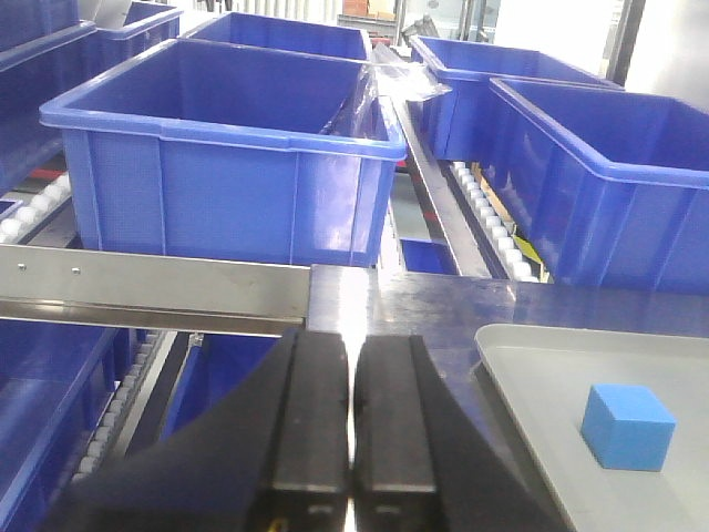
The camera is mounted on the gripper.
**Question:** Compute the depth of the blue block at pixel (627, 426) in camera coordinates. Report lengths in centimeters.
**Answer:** The depth is 31.0 centimeters.

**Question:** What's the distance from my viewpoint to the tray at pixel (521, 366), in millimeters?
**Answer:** 416 millimeters, roughly.

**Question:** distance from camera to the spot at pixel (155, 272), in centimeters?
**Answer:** The depth is 58.9 centimeters.

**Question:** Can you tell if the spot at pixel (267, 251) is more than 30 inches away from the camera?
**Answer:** no

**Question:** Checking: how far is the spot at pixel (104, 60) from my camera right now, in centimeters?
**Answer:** I'd estimate 91.3 centimeters.

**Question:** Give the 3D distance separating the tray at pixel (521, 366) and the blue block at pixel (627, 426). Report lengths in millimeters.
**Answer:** 109 millimeters

